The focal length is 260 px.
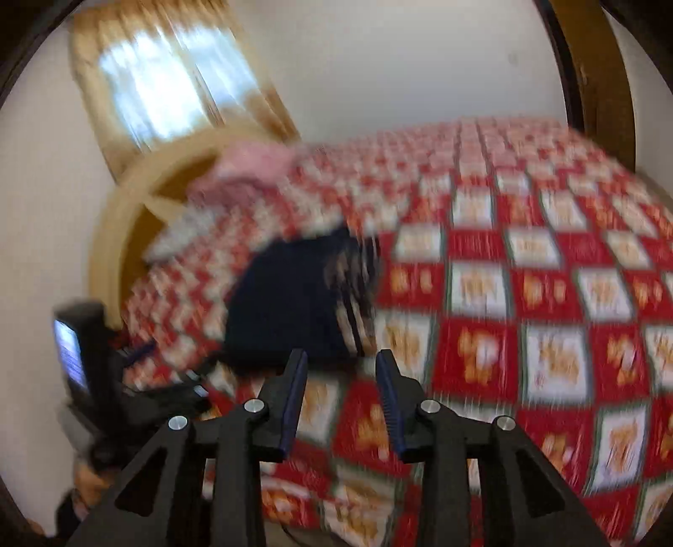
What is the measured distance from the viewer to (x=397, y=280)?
36.6 centimetres

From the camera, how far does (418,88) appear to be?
1541 millimetres

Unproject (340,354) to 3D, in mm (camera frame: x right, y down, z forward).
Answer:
(1, 70, 277)

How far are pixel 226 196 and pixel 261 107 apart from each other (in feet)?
3.310

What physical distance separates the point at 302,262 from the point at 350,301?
0.440 feet

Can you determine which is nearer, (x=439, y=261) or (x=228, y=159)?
(x=439, y=261)

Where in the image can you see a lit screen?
[70,354]

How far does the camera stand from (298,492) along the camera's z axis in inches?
9.11

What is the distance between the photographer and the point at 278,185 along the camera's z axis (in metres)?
1.118

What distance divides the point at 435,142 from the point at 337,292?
0.884 m

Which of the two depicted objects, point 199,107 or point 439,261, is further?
point 199,107

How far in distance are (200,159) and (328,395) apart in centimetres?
153.4

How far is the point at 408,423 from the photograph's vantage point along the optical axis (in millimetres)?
73

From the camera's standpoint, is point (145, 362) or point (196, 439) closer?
point (196, 439)

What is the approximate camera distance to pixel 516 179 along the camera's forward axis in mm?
452

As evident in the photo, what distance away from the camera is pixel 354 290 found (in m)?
0.316

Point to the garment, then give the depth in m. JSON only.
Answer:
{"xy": [290, 303], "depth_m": 0.351}

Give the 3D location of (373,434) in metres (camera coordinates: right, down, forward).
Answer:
(0.036, 0.152, 0.242)

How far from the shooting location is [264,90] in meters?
1.520
